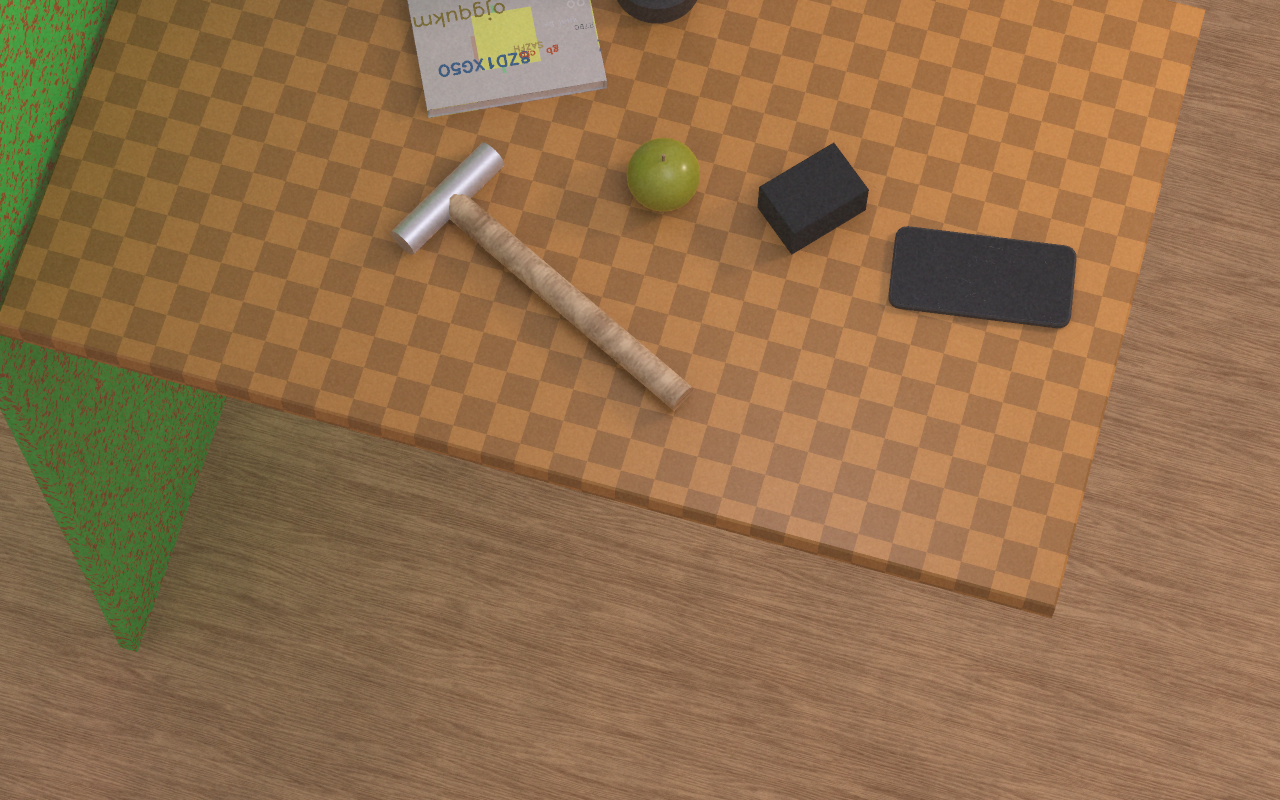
Let me check the distance from the hammer at x=532, y=270 to the phone at x=982, y=277. I need it in metres. Just the number.
Answer:
0.37
Less than 1.6 meters between the lens and the box at x=812, y=198?
Answer:
no
Estimate how far from the lens pixel x=691, y=165 is. I need it in metres. Just the number.
Answer:
2.77
Work out how far the phone at x=982, y=277 is from the camera's viewpoint. I need it in metres. Just the number.
Answer:
2.78
What distance separates pixel x=442, y=195 from the camera? I need it in metres. Just the number.
Answer:
2.78
Please give distance of the box at x=812, y=198 from pixel x=792, y=238. I need it in metres. Just the number.
Answer:
0.04
